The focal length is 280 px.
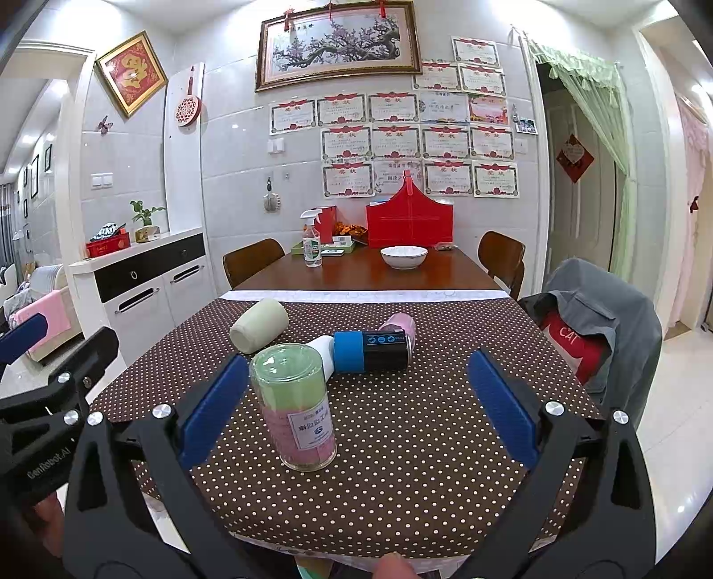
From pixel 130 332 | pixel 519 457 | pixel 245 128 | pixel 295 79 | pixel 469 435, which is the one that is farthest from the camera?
pixel 245 128

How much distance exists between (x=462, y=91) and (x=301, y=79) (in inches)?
36.28

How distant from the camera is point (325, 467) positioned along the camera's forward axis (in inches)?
9.76

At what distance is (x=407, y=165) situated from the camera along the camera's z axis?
1.386 meters

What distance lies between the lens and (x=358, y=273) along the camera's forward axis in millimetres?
939

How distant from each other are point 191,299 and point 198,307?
86mm

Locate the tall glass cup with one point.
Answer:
(295, 408)

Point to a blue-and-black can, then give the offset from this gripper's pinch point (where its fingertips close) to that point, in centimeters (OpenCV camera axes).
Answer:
(372, 351), offset (2.1, 7.4, 26.1)

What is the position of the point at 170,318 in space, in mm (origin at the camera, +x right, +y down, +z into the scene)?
(-1064, 247, 1291)

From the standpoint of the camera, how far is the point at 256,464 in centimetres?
24.4

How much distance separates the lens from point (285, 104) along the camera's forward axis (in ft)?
4.426

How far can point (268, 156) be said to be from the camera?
1455mm

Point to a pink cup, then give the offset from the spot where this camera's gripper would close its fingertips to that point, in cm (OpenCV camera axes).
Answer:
[399,323], offset (6.8, 4.4, 32.5)

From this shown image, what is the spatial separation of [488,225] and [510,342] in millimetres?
1144

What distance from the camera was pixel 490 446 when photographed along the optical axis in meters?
0.250

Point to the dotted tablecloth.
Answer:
(401, 445)

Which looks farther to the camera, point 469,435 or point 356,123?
point 356,123

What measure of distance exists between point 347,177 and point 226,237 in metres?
0.872

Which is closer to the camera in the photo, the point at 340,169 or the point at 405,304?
the point at 405,304

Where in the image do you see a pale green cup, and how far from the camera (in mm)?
[260,324], 477 mm

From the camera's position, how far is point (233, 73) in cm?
129.9

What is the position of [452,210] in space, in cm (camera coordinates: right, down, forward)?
(45.4, -31.1, 124.5)
